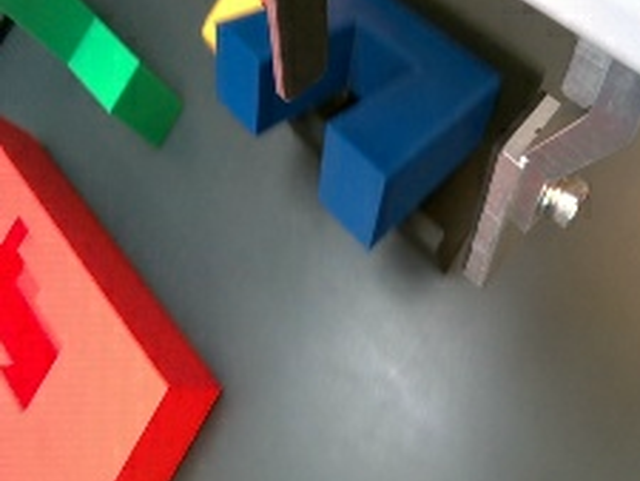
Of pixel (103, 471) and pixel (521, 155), pixel (103, 471) is lower.
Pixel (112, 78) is 4.4 cm above the tabletop.
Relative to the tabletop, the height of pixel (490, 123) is 1.5 cm.
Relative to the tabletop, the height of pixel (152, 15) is 0.0 cm.
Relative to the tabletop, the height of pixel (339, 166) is 8.6 cm.
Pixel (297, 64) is 10.2 cm above the tabletop.
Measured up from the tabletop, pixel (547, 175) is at 13.8 cm.
